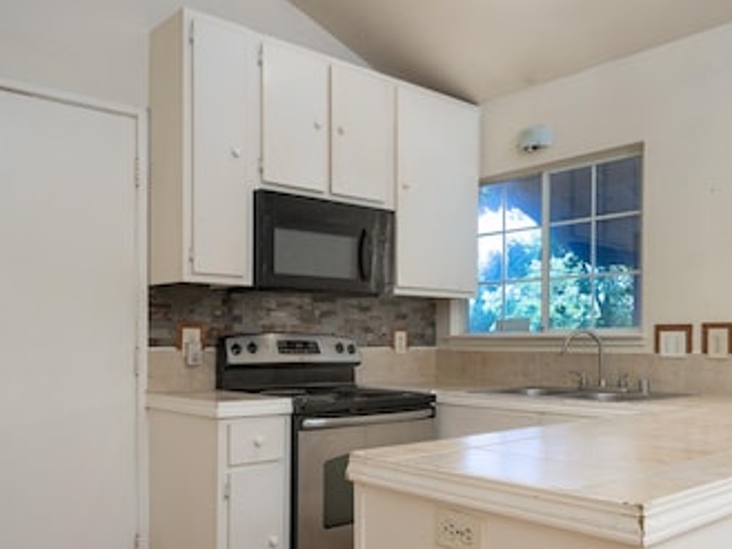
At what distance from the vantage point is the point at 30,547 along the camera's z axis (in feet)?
8.71

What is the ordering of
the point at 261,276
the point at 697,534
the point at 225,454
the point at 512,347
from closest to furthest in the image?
1. the point at 697,534
2. the point at 225,454
3. the point at 261,276
4. the point at 512,347

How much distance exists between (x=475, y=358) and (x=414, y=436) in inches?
38.8

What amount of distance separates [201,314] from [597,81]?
218cm

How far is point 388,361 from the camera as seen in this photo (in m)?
3.88

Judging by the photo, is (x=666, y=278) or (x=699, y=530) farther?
(x=666, y=278)

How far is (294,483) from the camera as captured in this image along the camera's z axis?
105 inches

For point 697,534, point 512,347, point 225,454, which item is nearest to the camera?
point 697,534

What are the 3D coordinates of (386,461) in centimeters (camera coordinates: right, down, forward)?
(4, 34, 125)

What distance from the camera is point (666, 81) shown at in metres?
3.10

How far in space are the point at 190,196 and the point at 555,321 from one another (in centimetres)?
193

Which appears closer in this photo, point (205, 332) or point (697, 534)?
point (697, 534)

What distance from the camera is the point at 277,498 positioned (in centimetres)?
264

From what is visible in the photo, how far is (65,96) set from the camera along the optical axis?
2.88 meters

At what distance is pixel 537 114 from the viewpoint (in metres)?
3.65

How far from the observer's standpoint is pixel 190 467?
269 cm

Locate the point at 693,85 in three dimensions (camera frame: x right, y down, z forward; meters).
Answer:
(1.41, -0.81, 3.00)

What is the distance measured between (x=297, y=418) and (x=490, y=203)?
1.91 meters

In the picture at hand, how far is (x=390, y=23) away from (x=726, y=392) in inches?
91.0

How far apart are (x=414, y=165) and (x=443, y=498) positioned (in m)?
2.64

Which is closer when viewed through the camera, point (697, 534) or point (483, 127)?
point (697, 534)

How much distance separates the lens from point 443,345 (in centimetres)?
411

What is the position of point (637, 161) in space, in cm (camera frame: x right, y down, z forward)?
(129, -53, 328)
